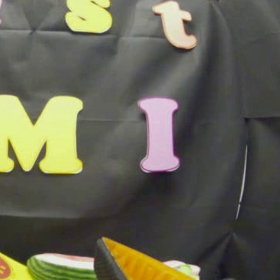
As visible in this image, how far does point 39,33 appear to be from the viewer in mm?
775

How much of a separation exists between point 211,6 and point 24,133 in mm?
1098

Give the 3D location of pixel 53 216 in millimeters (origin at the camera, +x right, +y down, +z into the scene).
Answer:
(-270, 291, 755)

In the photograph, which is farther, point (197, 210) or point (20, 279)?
point (197, 210)

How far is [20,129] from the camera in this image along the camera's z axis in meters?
0.743

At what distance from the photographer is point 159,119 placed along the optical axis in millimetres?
909

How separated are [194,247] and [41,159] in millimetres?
745

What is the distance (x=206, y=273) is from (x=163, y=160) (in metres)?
0.664

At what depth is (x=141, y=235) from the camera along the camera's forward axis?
34.56 inches

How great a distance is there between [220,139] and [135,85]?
41.6 cm

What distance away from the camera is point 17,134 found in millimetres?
739

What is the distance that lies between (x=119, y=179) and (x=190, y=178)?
0.289 m

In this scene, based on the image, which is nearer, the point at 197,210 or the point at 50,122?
the point at 50,122

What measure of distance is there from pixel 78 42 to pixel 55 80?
0.612 ft

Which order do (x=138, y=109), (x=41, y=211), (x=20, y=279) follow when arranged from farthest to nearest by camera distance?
(x=138, y=109)
(x=41, y=211)
(x=20, y=279)

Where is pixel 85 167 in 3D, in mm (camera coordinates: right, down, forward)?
(-177, 104, 810)

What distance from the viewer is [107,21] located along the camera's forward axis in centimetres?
86.6

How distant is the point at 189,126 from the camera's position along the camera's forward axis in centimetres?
95.5

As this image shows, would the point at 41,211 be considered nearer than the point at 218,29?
Yes

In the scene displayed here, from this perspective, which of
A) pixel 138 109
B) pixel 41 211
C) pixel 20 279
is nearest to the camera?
pixel 20 279

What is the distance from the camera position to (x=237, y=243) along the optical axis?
0.966 m

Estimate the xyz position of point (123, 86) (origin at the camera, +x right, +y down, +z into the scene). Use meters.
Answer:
(-0.051, -0.213, 0.871)

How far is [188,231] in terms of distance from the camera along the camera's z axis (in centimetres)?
94.7
